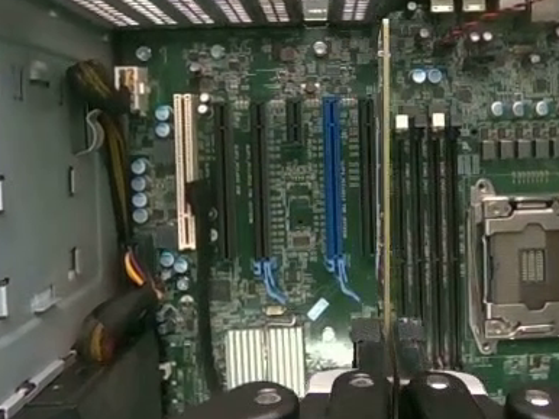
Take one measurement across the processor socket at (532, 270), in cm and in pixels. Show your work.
Actual size ≈ 8.2 cm
Edges: (530, 196), (534, 336)
Apparent size = sqrt((534 - 530)^2 + (336 - 196)^2) = 140 px
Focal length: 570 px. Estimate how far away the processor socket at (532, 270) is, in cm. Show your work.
Distance from the camera = focal length * actual size / apparent size = 570 * 8.2 / 140 = 33.4 cm
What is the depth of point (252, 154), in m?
0.323
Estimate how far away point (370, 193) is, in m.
0.324
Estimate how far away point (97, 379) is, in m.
0.241
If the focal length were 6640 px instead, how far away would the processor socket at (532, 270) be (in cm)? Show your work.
Distance from the camera = focal length * actual size / apparent size = 6640 * 8.2 / 140 = 388.9 cm
